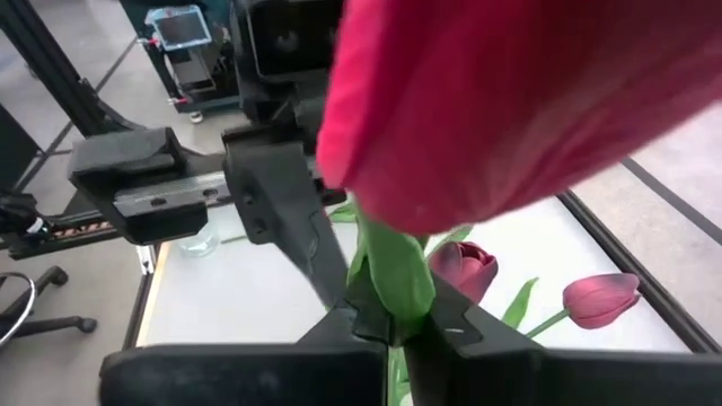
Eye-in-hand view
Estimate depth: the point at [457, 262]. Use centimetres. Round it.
The depth is 19 cm.

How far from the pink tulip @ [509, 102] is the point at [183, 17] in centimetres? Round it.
The distance is about 266 cm.

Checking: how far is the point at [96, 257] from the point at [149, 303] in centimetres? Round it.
They're about 159 cm apart.

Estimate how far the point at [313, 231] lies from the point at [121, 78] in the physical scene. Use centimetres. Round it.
About 418 cm apart.

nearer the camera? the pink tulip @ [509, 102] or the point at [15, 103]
It's the pink tulip @ [509, 102].

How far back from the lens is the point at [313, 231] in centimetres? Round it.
Close to 14 cm.

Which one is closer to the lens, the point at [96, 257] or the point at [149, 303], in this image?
The point at [149, 303] is the nearer one.

